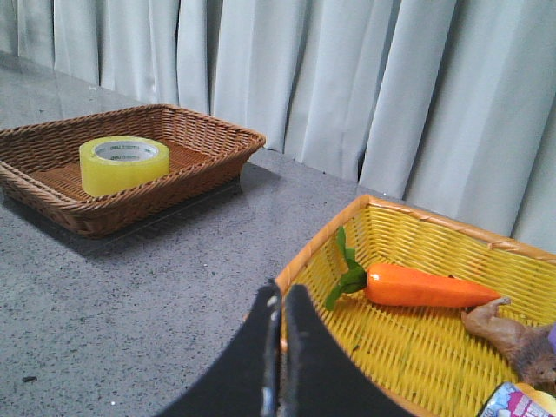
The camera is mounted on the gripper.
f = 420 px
Could you estimate how far pixel [69, 146] is from the camera (inches)? Roughly is fine. Around 24 inches.
how far between pixel [334, 182] and pixel [334, 65]
In inches, please. Roughly is fine. About 7 inches.
At what distance from the camera does pixel [201, 345] appear (inches)? Roughly is fine. Looks like 14 inches.
Is pixel [12, 339] at a shallower depth than pixel [456, 24]? Yes.
What's the camera depth reading for pixel [3, 18] (inches)? Roughly is fine. About 46 inches from the camera.
